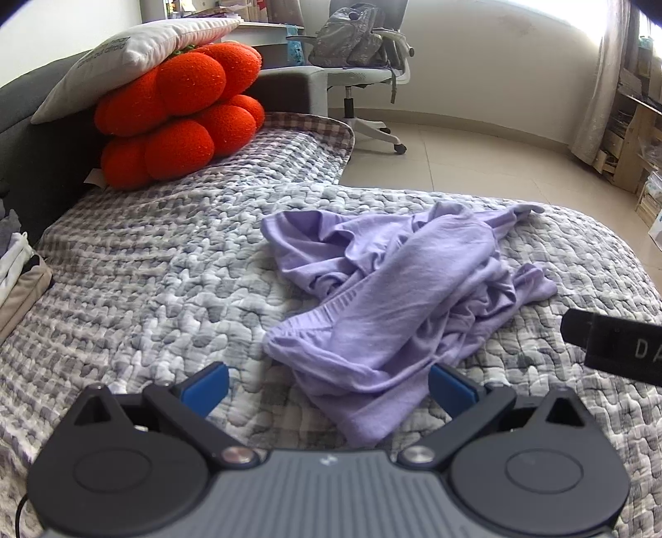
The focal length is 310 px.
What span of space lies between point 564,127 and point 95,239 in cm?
262.5

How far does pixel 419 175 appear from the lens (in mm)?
1286

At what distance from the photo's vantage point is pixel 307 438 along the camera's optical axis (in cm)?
17.2

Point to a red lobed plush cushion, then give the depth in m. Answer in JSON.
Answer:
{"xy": [178, 124], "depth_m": 0.453}

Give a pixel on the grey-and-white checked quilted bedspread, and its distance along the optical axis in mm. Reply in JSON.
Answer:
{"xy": [165, 257], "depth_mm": 325}

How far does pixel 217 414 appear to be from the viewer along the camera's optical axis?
0.178 meters

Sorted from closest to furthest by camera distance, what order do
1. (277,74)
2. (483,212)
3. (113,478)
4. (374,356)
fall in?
(113,478)
(374,356)
(483,212)
(277,74)

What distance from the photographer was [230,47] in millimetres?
434

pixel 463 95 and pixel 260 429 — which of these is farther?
pixel 463 95

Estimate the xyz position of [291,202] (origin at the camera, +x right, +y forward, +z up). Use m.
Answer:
(-0.041, 0.344, 0.102)

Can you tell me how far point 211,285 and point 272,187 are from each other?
180 mm

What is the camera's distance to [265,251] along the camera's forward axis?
29.2cm

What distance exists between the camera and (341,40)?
1.101 meters

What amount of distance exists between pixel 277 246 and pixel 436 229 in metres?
0.137

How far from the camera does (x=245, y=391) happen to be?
194 millimetres

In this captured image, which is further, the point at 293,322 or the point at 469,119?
the point at 469,119

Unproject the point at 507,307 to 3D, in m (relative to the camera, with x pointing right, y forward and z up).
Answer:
(0.143, 0.218, -0.012)

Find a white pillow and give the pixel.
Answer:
(137, 49)

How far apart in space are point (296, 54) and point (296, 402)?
6.053ft

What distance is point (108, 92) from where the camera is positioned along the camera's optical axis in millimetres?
385

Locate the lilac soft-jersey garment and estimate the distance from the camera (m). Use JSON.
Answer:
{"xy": [396, 289], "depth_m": 0.202}
